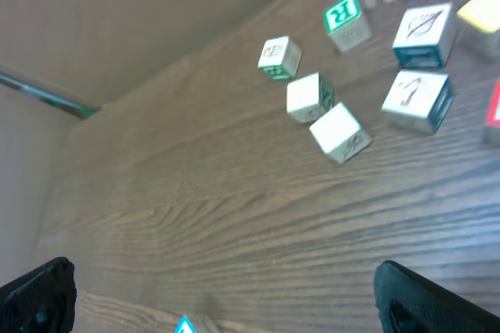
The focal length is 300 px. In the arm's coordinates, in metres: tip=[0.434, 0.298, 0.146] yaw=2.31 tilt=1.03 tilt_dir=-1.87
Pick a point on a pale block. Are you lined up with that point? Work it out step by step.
Pale block: pixel (309, 103)
Where the gripper would land, going straight down: (381, 284)
Error right in the picture ≈ -0.024 m
Error up in the picture ≈ 0.142 m
Picture right, in the arm's axes = (cos(yaw), sin(yaw)) = (cos(2.31), sin(2.31)) = (-0.674, 0.739)
Picture up, in the arm's axes = (-sin(yaw), cos(yaw)) = (-0.739, -0.674)
Move = error right · picture right + error up · picture up = -0.024 · (-0.674, 0.739) + 0.142 · (-0.739, -0.674) = (-0.089, -0.113) m
Target = tip + move = (0.434, 0.298) + (-0.089, -0.113) = (0.345, 0.185) m
Length of the move = √((-0.089)² + (-0.113)²) = 0.144 m
Lined up (within 0.02 m)? 0.144 ≥ 0.02, so no
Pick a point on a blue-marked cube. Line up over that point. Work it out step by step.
Blue-marked cube: pixel (282, 52)
Where the gripper would land, going straight down: (381, 284)
Error right in the picture ≈ -0.045 m
Error up in the picture ≈ 0.213 m
Picture right, in the arm's axes = (cos(yaw), sin(yaw)) = (cos(2.31), sin(2.31)) = (-0.674, 0.739)
Picture up, in the arm's axes = (-sin(yaw), cos(yaw)) = (-0.739, -0.674)
Move = error right · picture right + error up · picture up = -0.045 · (-0.674, 0.739) + 0.213 · (-0.739, -0.674) = (-0.127, -0.177) m
Target = tip + move = (0.434, 0.298) + (-0.127, -0.177) = (0.307, 0.121) m
Length of the move = √((-0.127)² + (-0.177)²) = 0.218 m
Already lined up (within 0.02 m)? 0.218 ≥ 0.02, so no
